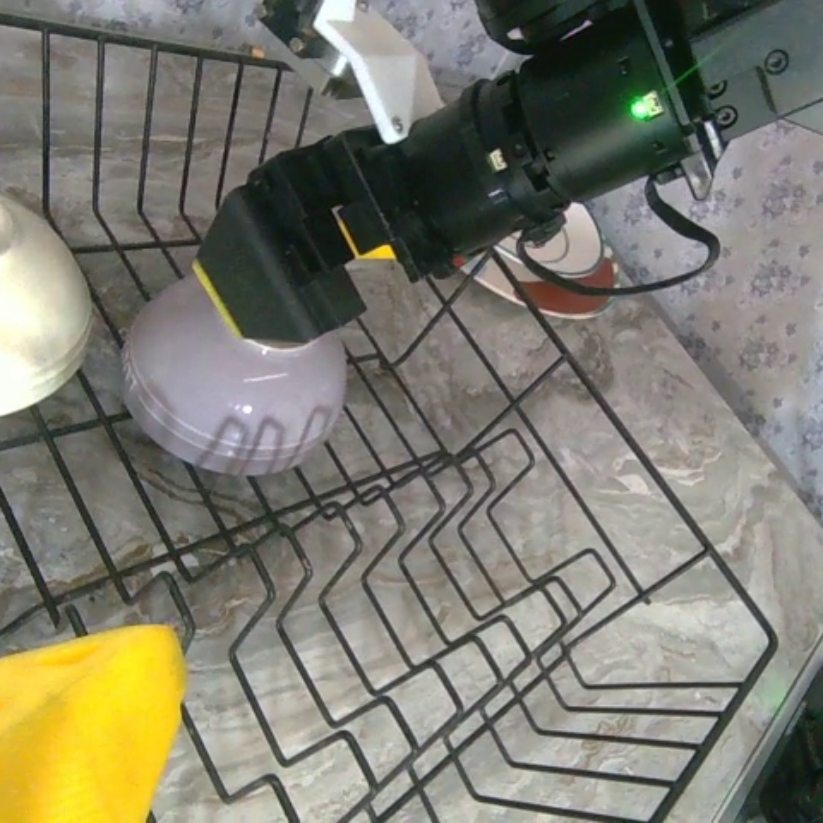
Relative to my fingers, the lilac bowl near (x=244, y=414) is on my left.
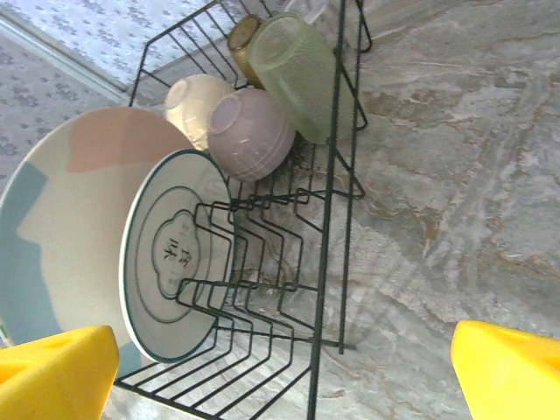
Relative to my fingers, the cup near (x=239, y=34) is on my left.
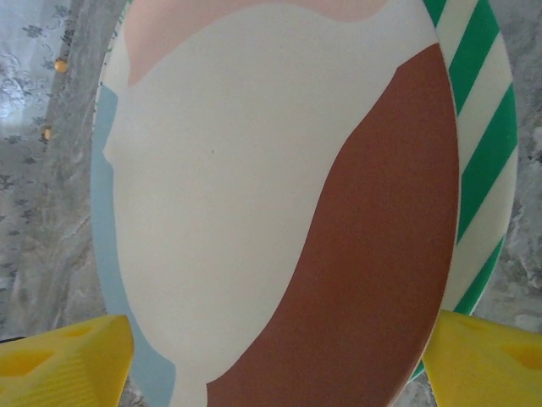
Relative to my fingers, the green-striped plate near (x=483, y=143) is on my right.
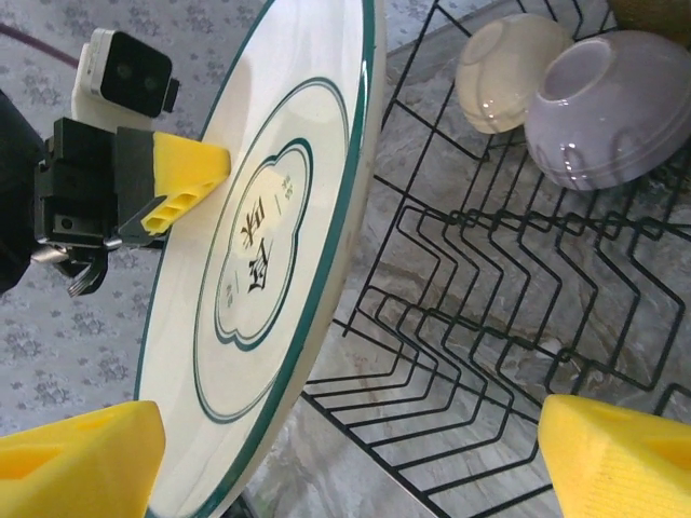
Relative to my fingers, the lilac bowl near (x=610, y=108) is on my right.
